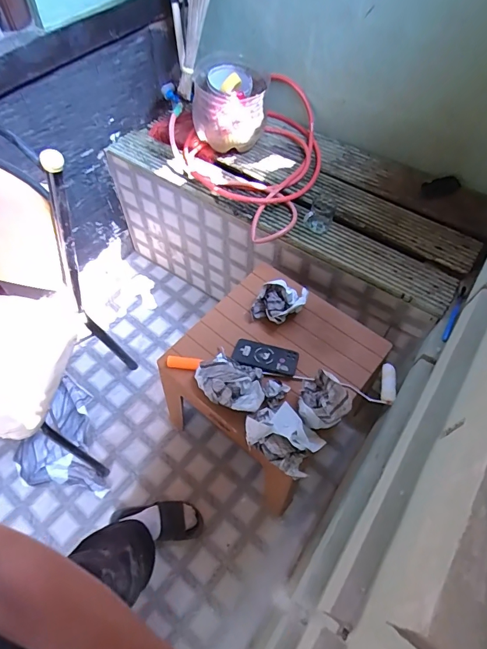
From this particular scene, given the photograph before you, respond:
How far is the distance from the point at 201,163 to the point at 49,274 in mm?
647

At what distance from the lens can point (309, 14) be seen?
1.19m

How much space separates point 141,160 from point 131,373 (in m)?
0.79

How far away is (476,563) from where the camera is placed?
27.1cm

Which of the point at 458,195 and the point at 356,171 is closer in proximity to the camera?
the point at 458,195

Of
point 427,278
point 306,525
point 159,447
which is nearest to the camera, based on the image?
point 427,278

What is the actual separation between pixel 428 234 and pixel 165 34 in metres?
1.03

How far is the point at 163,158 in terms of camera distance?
1.42m

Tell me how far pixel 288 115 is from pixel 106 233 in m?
0.87

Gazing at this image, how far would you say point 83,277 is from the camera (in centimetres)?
176.0

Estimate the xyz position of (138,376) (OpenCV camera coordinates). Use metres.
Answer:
(-0.411, 0.201, 1.581)

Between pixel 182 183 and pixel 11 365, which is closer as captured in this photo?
pixel 11 365

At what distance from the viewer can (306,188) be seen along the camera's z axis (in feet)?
4.24

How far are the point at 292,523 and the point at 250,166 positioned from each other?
3.894ft

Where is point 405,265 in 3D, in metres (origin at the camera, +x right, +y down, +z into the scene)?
(0.461, -0.167, 1.154)

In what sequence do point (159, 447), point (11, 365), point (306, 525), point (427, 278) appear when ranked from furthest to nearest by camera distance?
point (159, 447) → point (306, 525) → point (427, 278) → point (11, 365)

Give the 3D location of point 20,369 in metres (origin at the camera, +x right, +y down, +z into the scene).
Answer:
(-0.560, 0.113, 1.015)

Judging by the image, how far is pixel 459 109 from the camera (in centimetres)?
117.0

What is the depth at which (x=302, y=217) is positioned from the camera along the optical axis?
1212mm

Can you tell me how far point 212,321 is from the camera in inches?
44.96

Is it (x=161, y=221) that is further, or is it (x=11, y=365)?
(x=161, y=221)

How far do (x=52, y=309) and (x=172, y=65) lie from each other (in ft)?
3.07

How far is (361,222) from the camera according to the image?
1237 millimetres
